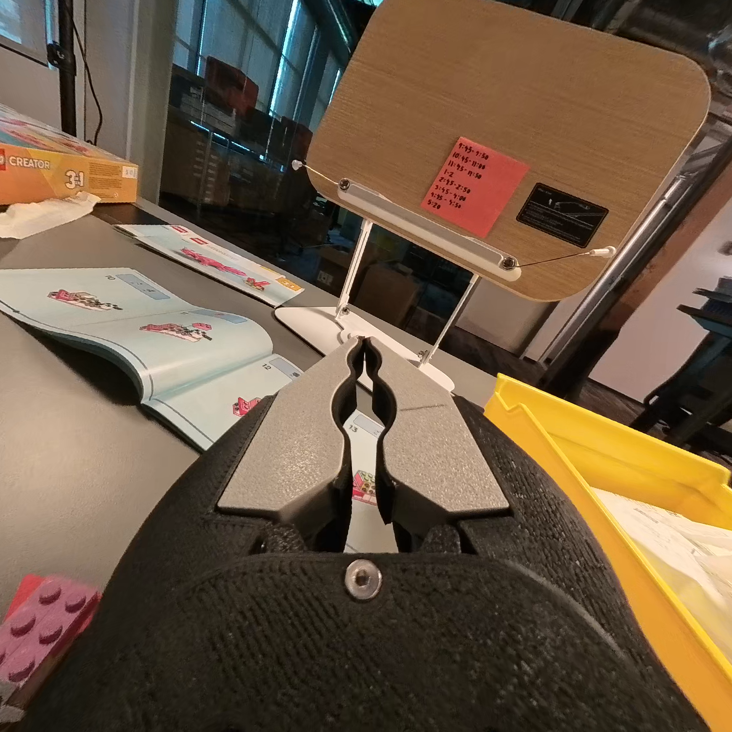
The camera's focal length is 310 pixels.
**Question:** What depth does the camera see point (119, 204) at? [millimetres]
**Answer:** Around 493 mm.

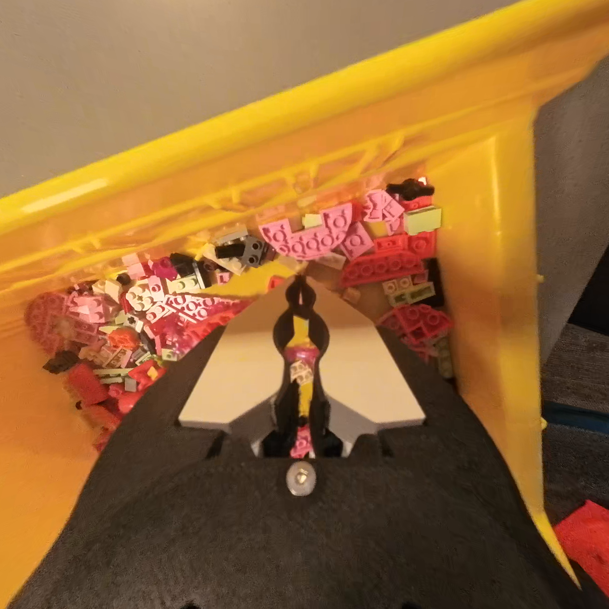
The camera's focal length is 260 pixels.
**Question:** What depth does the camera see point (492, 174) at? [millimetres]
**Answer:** Around 92 mm.

